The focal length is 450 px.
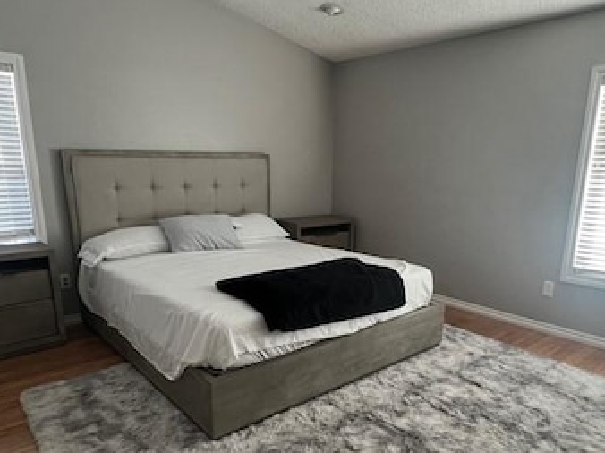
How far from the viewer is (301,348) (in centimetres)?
222

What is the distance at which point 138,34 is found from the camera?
142 inches

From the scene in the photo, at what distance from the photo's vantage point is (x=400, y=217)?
173 inches

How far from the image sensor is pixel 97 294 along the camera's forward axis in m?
2.99

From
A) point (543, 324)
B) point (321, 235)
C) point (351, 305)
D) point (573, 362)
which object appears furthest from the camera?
point (321, 235)

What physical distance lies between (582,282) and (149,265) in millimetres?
3039

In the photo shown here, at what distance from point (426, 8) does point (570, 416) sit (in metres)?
2.84

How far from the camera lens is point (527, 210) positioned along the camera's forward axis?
3.47 m

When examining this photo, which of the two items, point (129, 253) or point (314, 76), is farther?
point (314, 76)

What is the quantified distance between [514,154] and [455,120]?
607mm

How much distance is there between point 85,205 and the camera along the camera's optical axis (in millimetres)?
3334

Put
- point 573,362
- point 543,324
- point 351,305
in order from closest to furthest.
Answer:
point 351,305 → point 573,362 → point 543,324

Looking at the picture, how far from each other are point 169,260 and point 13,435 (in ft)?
4.41

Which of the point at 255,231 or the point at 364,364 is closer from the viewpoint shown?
the point at 364,364

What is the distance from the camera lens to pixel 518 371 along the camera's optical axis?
2682 mm

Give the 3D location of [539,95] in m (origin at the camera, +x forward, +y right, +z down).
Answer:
(3.39, 1.73, -0.92)

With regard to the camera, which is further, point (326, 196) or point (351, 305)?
point (326, 196)

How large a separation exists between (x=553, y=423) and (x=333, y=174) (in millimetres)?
3437

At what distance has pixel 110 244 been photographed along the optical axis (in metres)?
3.12

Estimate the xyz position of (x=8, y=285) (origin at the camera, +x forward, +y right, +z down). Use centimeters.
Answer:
(283, -187, 40)

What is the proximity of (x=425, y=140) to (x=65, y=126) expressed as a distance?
2905 mm

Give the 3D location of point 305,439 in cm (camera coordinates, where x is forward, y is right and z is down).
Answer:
(197, 1, 101)

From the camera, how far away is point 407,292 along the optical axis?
8.88 feet
